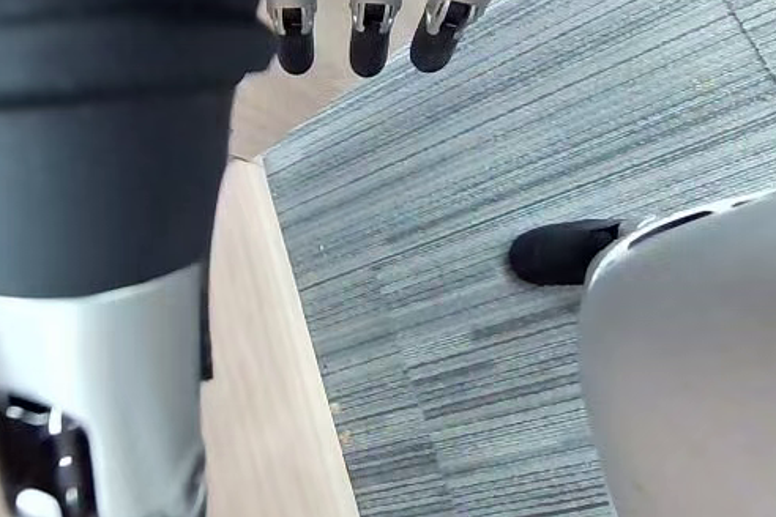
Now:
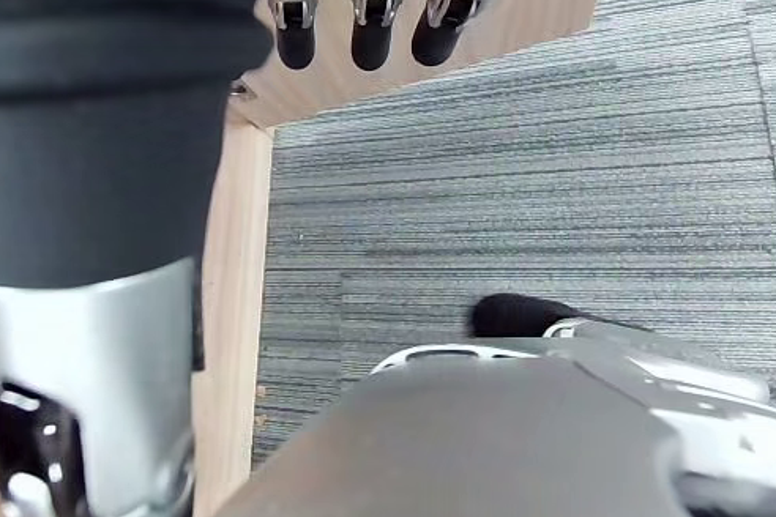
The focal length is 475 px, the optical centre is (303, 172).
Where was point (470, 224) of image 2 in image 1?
[476, 178]
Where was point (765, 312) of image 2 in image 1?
out of view
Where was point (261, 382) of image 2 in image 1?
[332, 399]
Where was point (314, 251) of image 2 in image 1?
[339, 256]
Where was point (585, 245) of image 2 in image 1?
[591, 157]
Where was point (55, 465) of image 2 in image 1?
moved
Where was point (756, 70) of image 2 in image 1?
out of view
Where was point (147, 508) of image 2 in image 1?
moved
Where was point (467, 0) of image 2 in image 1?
on the gripper
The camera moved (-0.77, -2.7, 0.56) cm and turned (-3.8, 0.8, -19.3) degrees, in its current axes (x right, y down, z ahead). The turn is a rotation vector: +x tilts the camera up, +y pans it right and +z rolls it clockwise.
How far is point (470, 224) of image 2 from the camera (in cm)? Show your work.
Same point in image 1: (476, 178)
Lens distortion: small
With the camera's turn undone = (476, 178) rotated by (3.8, -0.8, 19.3) degrees = (462, 202)
Disparity in y = 202 - 224 = -22 px
Pixels from centre = 202 - 172 = 30 px
Depth = (focal length × move down - pixels from centre × move ahead) / disparity = (475 × (-2.7) - 30 × 0.56) / (-22) = (-1282.5 - 16.8) / (-22) = -1299.3 / (-22) = 59.1 cm
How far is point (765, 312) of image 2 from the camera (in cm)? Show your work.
Same point in image 1: out of view, so can't triangulate
Estimated depth ≈ 45.8 cm
